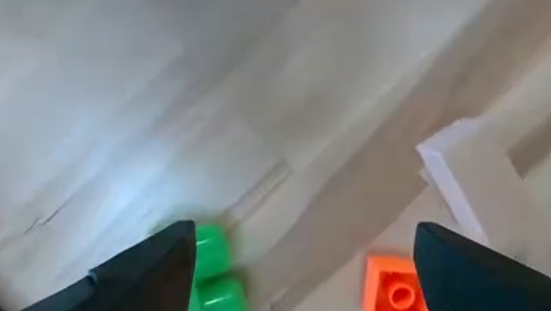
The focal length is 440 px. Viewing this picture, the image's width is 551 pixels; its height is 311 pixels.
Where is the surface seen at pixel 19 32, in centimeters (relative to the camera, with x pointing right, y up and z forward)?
(-13.0, 6.2, 22.0)

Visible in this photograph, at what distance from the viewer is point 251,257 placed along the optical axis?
0.24 meters

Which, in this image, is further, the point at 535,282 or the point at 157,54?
the point at 157,54

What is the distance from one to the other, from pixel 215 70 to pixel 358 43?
2.96 inches

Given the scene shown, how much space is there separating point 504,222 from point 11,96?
271 millimetres

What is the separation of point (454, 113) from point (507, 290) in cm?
17.9

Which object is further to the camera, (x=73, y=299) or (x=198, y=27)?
(x=198, y=27)

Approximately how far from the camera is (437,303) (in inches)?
3.73

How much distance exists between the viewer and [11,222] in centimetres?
23.2

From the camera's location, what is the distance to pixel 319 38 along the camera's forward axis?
22.7 centimetres

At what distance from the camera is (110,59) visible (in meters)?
0.22

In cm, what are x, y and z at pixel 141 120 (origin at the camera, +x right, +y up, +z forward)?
(-7.0, 1.8, 22.8)

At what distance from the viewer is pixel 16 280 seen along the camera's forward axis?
0.24 m

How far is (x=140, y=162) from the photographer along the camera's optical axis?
23.1 centimetres

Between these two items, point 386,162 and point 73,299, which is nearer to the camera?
point 73,299

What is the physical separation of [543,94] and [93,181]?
247 mm

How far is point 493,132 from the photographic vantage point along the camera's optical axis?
0.774 feet

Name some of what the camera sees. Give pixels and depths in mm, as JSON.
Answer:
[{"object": "green block", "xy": [203, 292], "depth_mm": 219}, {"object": "red block", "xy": [394, 292], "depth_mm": 230}, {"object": "tan block", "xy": [465, 178], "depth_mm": 227}]
